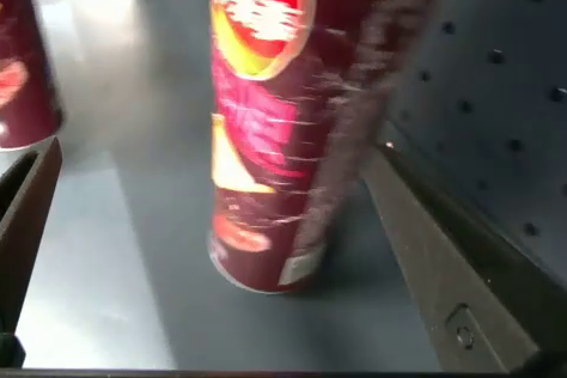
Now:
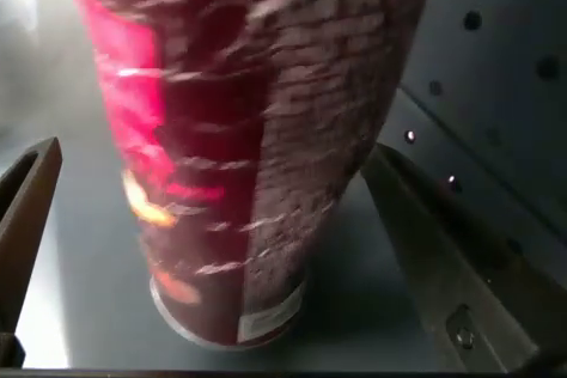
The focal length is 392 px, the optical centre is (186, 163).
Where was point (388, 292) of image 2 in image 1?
[376, 256]
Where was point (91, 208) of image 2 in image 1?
[156, 202]
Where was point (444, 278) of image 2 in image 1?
on the gripper
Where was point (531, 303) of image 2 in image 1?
on the gripper
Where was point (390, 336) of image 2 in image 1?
[379, 284]
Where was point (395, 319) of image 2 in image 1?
[382, 274]
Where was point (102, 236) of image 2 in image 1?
[167, 222]
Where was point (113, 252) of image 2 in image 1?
[177, 234]
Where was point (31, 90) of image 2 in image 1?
[91, 111]
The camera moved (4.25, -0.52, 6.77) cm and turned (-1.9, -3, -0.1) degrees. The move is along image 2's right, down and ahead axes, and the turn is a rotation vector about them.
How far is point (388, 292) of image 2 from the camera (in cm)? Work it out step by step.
Match in image 1: (376, 256)
Lens distortion: small
With the camera's turn undone = (376, 256) rotated by (1.9, 3, 0.1) degrees = (400, 245)
Disparity in y = 245 - 292 = -47 px
Pixels from centre = 245 - 163 = 82 px
Depth = (focal length * move down - pixels from centre * move ahead) / disparity = (392 * (-0.52) - 82 * 6.77) / (-47) = (-203.84 - 555.14) / (-47) = -758.98 / (-47) = 16.1 cm
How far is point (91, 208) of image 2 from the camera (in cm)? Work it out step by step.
Match in image 1: (156, 202)
Lens distortion: small
With the camera's turn undone = (156, 202) rotated by (1.9, 3, 0.1) degrees = (177, 189)
Disparity in x = 177 - 91 = 86 px
Pixels from centre = 177 - 186 = -9 px
Depth = (focal length * move right - pixels from centre * move ahead) / disparity = (392 * 4.25 - (-9) * 6.77) / 86 = (1666 - (-60.93)) / 86 = 1726.93 / 86 = 20.1 cm
